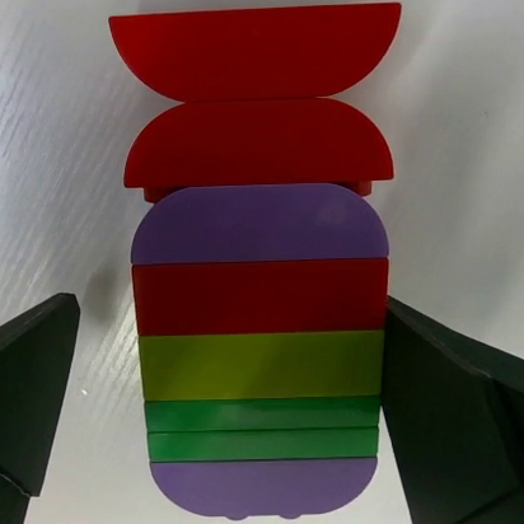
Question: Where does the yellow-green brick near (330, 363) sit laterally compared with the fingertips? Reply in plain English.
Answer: 2.9 cm to the right or so.

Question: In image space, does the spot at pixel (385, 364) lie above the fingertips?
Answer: No.

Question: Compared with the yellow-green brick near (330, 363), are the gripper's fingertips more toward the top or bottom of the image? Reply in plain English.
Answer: The gripper's fingertips are closer to the top edge than the yellow-green brick near (330, 363).

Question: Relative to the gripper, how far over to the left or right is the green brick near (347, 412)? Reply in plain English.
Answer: For the green brick near (347, 412): 3.4 cm to the right.

